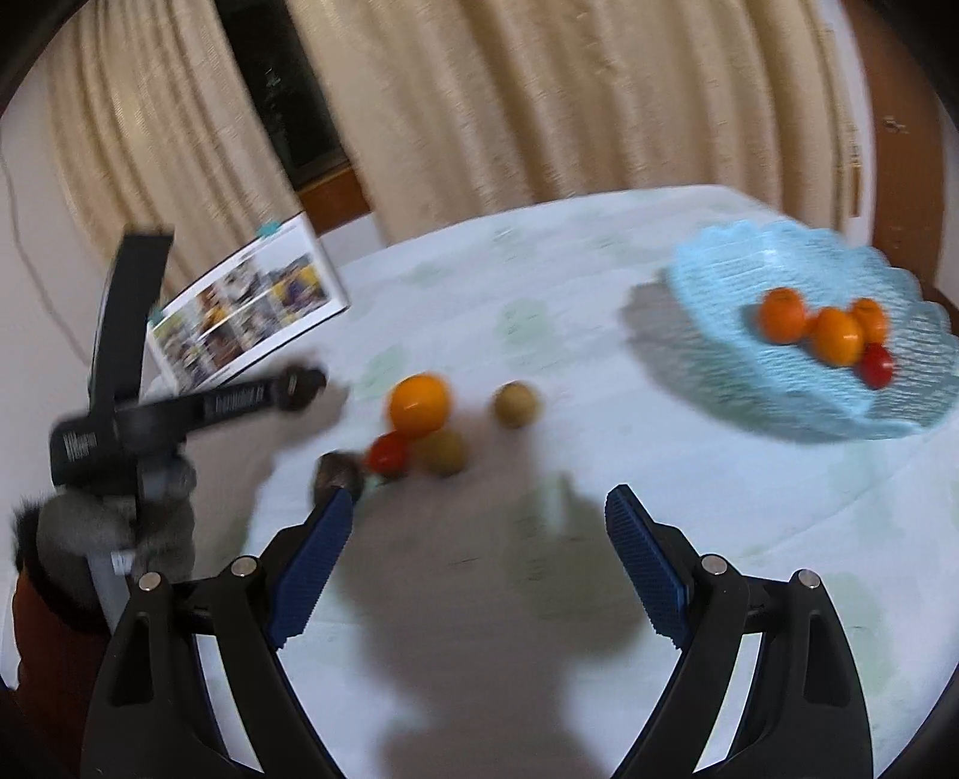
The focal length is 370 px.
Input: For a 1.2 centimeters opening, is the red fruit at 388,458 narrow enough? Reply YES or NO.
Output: NO
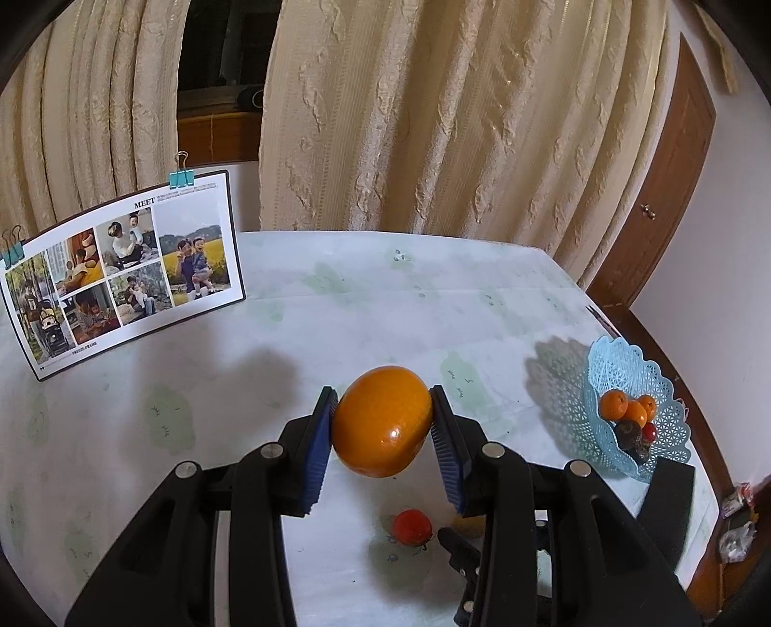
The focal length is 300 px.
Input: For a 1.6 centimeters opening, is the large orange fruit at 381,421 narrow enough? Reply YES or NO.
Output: NO
